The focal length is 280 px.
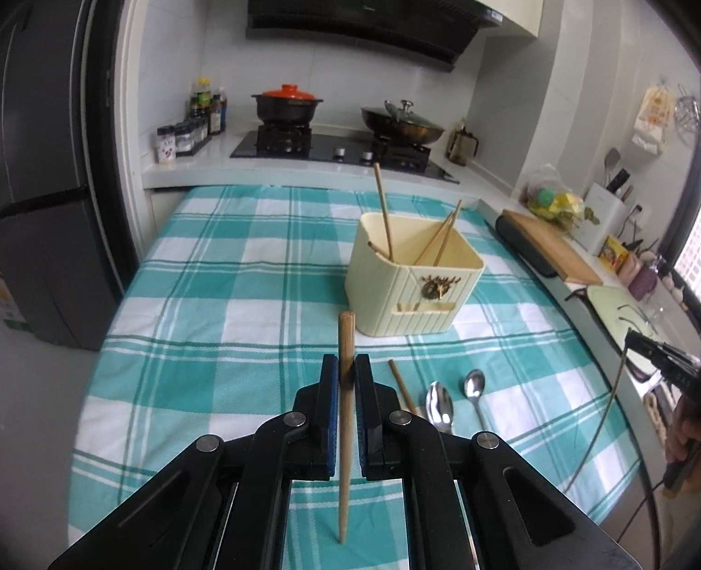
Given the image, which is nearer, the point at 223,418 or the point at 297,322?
the point at 223,418

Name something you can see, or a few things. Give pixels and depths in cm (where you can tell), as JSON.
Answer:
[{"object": "checked cloth", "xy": [235, 281], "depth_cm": 41.4}, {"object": "cream holder", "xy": [412, 285], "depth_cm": 32.9}, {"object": "chopstick", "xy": [345, 428]}]

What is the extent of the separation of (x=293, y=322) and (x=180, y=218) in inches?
14.97

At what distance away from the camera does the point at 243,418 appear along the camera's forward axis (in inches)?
10.25

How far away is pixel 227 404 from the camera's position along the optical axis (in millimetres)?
267

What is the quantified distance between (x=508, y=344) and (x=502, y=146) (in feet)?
3.06

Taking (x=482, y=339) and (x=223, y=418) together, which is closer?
(x=223, y=418)

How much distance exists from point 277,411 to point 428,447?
252 millimetres

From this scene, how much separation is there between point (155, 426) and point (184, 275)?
0.828ft

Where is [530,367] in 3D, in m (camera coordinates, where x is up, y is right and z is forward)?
(-0.134, 0.298, 0.386)

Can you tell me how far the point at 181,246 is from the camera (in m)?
0.46

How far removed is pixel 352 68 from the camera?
0.95 meters

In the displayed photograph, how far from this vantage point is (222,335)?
1.100ft

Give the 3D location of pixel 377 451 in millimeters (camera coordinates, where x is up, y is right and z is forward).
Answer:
(-46, 8, 68)

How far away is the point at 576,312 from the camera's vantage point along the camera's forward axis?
472mm

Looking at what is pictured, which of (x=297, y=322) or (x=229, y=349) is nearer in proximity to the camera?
(x=229, y=349)

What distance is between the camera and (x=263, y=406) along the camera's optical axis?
10.91 inches

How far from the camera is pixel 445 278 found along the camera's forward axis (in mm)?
331
